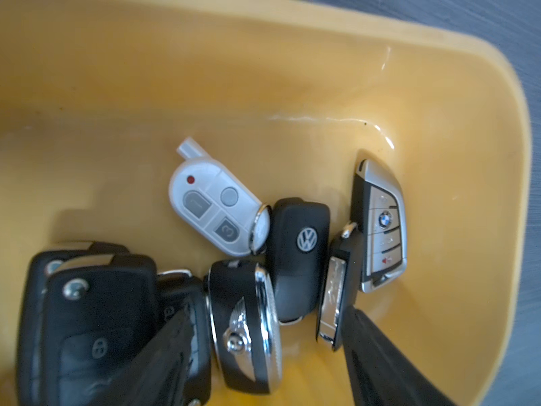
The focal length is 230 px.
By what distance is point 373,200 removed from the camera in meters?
0.133

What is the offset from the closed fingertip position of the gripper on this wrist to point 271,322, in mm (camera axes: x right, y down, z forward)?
(3, 1, 3)

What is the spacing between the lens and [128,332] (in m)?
0.077

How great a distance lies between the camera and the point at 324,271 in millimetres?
126

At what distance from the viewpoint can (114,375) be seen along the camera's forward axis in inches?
2.96

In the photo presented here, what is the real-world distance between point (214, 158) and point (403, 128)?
109 mm

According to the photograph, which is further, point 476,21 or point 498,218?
point 476,21

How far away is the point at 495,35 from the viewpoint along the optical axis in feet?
0.608

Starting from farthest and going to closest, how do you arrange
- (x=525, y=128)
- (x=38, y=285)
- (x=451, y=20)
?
(x=451, y=20) > (x=525, y=128) > (x=38, y=285)

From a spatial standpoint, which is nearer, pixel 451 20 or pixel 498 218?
pixel 498 218

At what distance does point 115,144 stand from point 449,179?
0.533 feet

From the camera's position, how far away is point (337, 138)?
0.134m

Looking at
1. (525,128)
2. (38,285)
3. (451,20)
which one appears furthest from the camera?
(451,20)

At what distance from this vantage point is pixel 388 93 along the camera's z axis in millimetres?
113

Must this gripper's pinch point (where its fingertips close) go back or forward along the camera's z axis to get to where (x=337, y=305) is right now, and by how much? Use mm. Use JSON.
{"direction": "forward", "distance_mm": 26}

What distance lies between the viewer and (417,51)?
3.13 inches

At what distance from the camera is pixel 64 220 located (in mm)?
89

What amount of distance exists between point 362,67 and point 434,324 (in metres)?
0.133

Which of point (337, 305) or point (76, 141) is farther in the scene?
point (337, 305)

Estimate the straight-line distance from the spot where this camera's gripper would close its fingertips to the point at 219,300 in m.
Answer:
0.022

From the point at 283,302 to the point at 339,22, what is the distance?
0.111 meters

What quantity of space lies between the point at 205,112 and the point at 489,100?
12.2 cm

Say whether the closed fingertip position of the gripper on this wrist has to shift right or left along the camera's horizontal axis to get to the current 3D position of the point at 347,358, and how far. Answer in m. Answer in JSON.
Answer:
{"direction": "right", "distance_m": 0.034}

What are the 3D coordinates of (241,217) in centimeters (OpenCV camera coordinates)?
(-1.3, 0.6, 10.6)

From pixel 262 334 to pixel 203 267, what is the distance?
0.041 meters

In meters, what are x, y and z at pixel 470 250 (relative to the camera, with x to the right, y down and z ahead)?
(0.101, 0.023, 0.118)

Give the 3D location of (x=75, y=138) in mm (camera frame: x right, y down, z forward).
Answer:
(-77, -24, 87)
